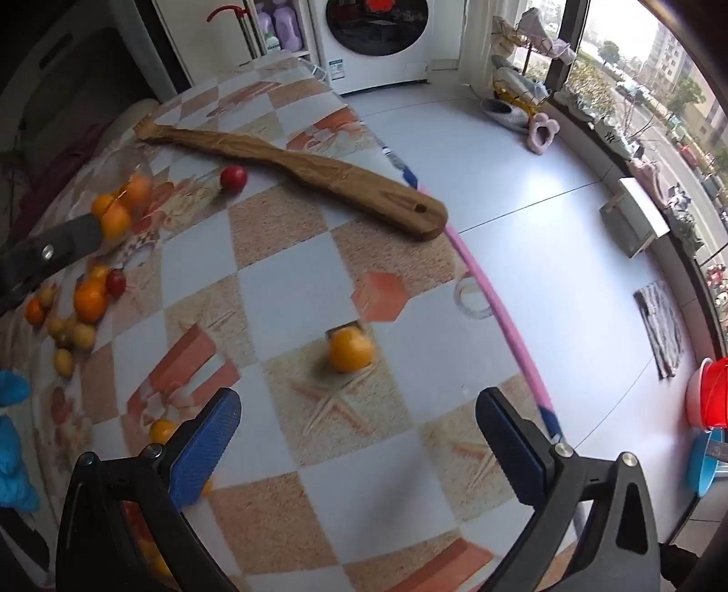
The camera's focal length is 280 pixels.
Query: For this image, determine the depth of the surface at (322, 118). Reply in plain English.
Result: Measured from the camera, the surface at (322, 118) is 21.6 cm away.
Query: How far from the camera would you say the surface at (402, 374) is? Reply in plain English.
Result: Measured from the camera, the surface at (402, 374) is 13.8 cm away.
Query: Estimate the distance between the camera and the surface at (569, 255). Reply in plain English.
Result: In camera coordinates, the surface at (569, 255) has a depth of 73.0 cm.
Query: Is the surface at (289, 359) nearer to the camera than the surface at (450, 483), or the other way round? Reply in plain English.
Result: Of the surface at (450, 483) and the surface at (289, 359), the camera is closer to the surface at (450, 483).
